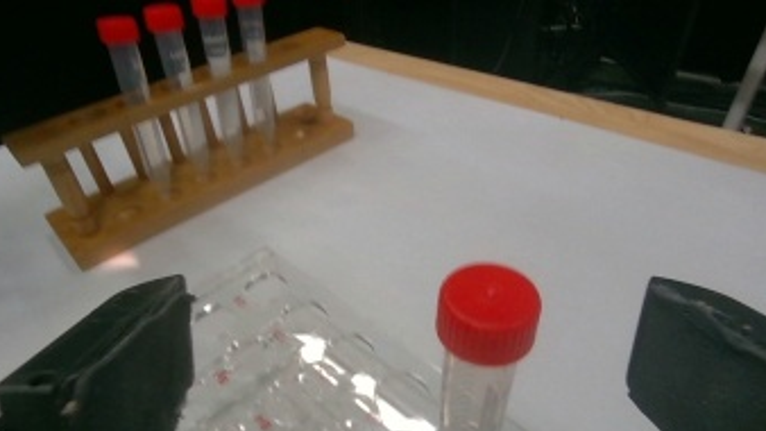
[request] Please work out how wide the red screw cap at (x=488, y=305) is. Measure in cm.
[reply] 2.0 cm
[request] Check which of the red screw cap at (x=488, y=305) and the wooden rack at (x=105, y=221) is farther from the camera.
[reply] the wooden rack
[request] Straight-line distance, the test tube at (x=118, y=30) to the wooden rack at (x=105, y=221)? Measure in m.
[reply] 0.125 m
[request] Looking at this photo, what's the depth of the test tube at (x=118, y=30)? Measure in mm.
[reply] 282 mm
